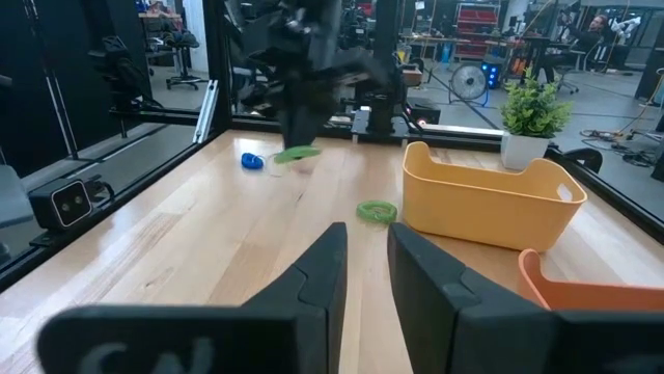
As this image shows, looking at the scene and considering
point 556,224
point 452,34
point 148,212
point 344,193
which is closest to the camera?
point 556,224

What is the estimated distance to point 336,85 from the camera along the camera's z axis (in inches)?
14.24

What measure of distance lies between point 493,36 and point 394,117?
11.418 feet

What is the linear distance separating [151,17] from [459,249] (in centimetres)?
408.7

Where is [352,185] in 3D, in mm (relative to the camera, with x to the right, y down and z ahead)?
(36, -4, 556)

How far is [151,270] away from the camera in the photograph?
34.8 centimetres

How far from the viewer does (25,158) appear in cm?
263.4

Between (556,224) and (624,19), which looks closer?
(556,224)

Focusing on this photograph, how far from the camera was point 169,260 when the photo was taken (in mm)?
364

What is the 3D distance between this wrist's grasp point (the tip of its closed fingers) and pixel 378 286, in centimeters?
25.3

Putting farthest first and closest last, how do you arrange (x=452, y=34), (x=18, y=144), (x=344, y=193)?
(x=452, y=34) → (x=18, y=144) → (x=344, y=193)

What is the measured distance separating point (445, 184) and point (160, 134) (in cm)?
61.9

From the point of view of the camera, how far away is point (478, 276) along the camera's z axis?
0.228ft

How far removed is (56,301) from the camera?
0.306 meters

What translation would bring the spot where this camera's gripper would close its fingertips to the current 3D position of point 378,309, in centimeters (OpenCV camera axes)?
(3.4, 9.5, 20.7)

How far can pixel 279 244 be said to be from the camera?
39.9 centimetres

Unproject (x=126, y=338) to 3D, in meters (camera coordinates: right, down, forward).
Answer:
(-0.021, 0.016, 0.035)

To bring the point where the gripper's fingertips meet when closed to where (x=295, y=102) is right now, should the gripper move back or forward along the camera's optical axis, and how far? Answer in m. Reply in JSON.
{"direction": "forward", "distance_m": 0.258}

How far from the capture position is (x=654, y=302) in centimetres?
28.5

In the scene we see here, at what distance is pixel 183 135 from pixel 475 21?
12.324 ft

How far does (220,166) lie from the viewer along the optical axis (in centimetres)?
59.7

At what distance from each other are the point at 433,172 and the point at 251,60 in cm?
31.3

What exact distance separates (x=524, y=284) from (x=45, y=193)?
0.486 meters

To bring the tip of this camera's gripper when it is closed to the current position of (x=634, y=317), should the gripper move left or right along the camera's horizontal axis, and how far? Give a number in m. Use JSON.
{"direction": "right", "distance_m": 0.021}

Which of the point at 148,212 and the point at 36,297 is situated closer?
the point at 36,297

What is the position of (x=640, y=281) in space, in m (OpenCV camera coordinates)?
(0.357, 0.107, 0.384)

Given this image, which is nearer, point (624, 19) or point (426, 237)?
point (426, 237)
